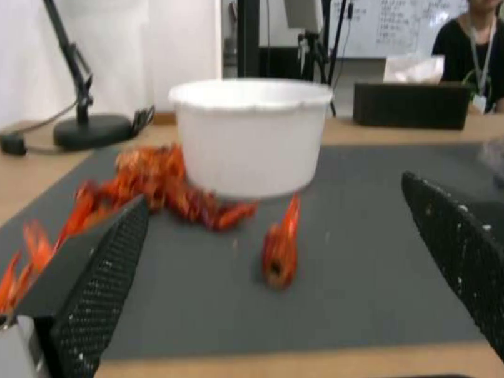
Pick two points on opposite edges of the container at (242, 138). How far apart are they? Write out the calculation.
Physical size ≈ 17.5 cm
Opposite edges: (181, 138), (320, 138)
Size in the image = 320 - 181 = 139 px
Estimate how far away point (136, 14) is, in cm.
70.1
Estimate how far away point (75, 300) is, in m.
0.07
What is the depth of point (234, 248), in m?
0.29
